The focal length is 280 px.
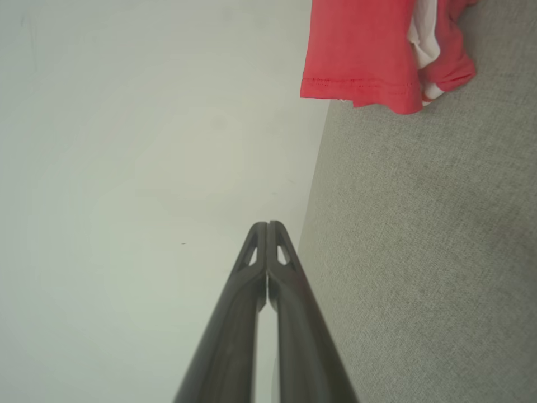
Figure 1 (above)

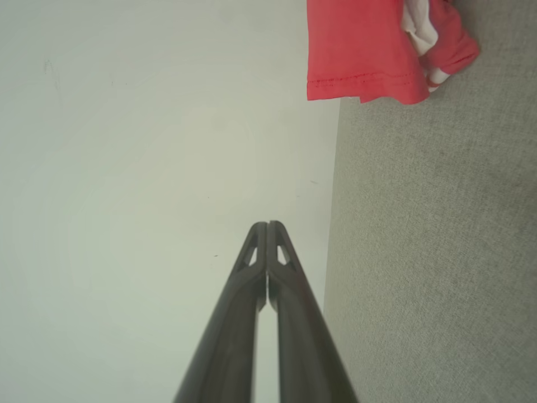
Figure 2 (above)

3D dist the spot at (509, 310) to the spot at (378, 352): 18.7 centimetres
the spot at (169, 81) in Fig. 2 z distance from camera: 52.5 centimetres
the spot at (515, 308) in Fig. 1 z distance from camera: 12.5 centimetres
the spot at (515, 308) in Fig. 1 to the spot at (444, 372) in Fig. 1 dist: 6.4 centimetres
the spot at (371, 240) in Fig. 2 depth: 31.7 centimetres
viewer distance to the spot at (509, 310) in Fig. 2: 13.7 centimetres
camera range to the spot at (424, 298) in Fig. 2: 20.8 centimetres
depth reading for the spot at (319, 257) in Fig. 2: 64.6 centimetres
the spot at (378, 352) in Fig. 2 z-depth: 28.9 centimetres
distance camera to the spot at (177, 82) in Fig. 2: 52.6 centimetres
